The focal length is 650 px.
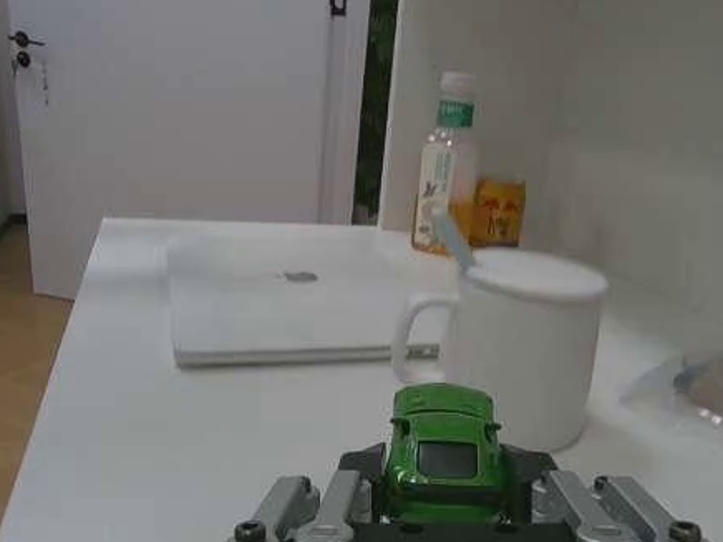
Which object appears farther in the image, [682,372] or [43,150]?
[43,150]

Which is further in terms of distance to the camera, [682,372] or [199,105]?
[199,105]

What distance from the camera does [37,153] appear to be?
240.1cm

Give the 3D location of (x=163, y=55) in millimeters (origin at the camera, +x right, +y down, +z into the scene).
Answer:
(-666, -725, 2303)

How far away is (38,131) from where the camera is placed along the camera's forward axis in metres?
2.382

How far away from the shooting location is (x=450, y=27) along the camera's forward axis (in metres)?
0.814

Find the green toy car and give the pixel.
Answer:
(446, 441)

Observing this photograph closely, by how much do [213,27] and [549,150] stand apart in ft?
5.578

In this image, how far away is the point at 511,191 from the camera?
771 mm

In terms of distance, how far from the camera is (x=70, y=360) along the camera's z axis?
1.368ft

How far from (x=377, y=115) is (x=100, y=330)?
6.768 feet

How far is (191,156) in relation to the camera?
241.0 centimetres

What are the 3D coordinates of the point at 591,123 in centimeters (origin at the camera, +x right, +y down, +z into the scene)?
(29.1, -18.6, 81.4)

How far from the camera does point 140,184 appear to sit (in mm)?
2438

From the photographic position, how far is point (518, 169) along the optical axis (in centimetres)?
89.5

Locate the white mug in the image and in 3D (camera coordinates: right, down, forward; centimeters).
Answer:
(518, 343), at (8.2, 3.9, 33.4)

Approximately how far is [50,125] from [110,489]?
2.372 m

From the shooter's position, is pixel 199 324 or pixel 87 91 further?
pixel 87 91

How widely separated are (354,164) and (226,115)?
1.584 ft
